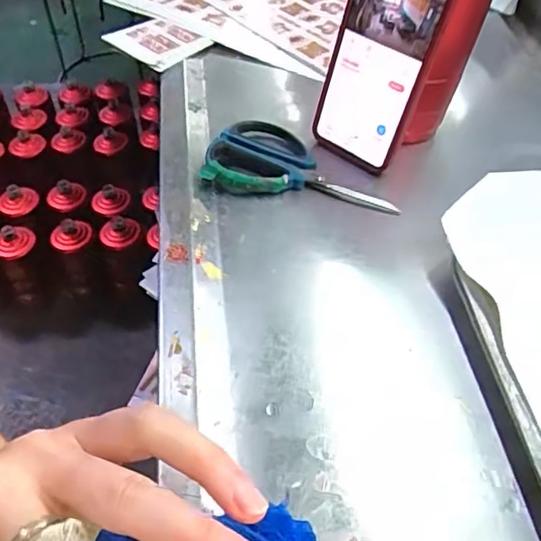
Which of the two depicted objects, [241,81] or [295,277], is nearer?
[295,277]

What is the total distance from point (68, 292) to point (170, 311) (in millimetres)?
817

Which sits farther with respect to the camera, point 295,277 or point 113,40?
point 113,40

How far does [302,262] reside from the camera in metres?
0.413

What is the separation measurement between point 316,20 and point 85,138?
72.1cm

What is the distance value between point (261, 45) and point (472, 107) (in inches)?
11.07

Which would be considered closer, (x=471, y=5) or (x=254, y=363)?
(x=254, y=363)

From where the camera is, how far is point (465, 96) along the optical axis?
726 mm

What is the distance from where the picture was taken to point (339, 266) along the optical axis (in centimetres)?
41.0

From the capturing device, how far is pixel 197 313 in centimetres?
36.7

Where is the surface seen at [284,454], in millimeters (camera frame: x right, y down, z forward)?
(8, 107, 310)

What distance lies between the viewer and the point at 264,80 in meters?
0.607

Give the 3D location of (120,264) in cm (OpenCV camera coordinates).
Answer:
(-29.8, -1.1, 107.3)

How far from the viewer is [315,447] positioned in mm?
314

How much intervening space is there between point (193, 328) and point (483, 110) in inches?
20.99

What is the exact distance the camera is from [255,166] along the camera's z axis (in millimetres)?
473

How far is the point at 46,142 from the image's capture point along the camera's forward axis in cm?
121.3

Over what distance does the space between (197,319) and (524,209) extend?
261 mm

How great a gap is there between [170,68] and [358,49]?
0.204m

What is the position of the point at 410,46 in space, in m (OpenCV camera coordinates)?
(0.104, -0.167, 0.435)

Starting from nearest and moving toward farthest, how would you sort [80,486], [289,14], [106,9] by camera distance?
[80,486]
[289,14]
[106,9]

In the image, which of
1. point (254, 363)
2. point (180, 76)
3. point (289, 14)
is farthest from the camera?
point (289, 14)

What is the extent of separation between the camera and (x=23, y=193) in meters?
1.087
